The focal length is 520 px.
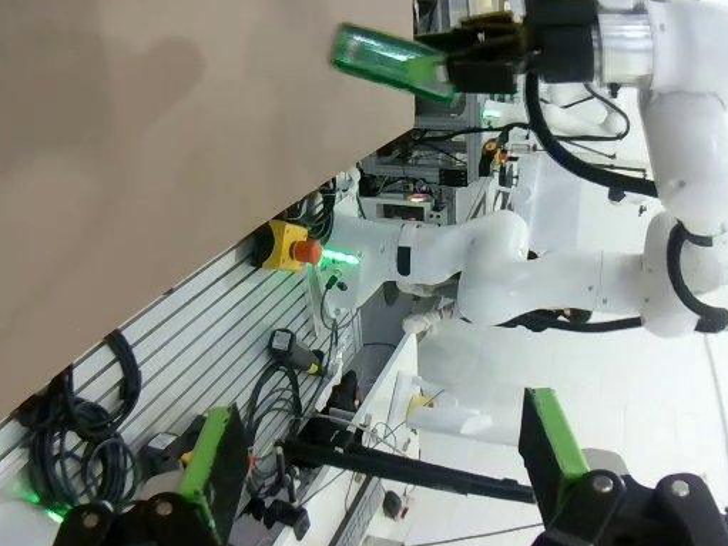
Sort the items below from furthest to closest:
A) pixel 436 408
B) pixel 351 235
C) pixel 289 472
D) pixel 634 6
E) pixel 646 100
pixel 436 408 > pixel 351 235 > pixel 289 472 > pixel 646 100 > pixel 634 6

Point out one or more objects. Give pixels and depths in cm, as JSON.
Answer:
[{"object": "can", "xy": [389, 60], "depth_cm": 45.5}]

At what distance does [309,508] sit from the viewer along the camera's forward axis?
3.017ft

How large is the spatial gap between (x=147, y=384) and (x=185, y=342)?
89 millimetres

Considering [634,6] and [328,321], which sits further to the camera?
[328,321]

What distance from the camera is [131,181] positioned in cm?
39.8

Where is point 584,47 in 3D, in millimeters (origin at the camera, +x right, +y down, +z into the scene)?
(197, -199, 400)

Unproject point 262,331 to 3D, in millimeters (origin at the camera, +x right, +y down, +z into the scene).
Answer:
(-176, 102, 884)

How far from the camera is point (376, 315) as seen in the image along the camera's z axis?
3.53 meters

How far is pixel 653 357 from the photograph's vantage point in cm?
380.4

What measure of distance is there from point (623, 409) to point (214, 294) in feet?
11.65

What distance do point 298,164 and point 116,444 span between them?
416mm

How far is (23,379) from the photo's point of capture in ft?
1.04

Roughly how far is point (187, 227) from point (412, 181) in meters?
2.51

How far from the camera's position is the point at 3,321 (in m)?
0.30

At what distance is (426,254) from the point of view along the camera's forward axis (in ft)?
3.12

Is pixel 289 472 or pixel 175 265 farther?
pixel 289 472

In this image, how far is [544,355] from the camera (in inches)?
162.91
